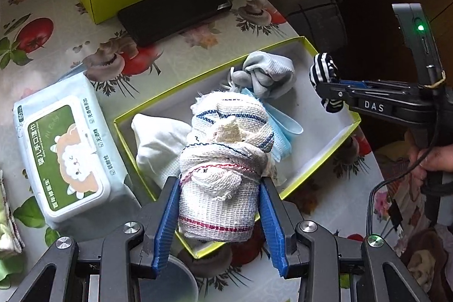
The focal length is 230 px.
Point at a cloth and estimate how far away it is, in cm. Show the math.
Position in the image: (231, 137)
Edge pixels: (180, 157), (260, 175)
Apparent size = √((260 - 180)² + (175 - 157)²) = 82 px
Real size ≈ 4.1 cm
Depth = focal length · real size / apparent size = 230 · 4.1 / 82 = 11.5 cm
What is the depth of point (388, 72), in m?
0.748
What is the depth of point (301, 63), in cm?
32.8
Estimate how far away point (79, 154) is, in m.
0.159
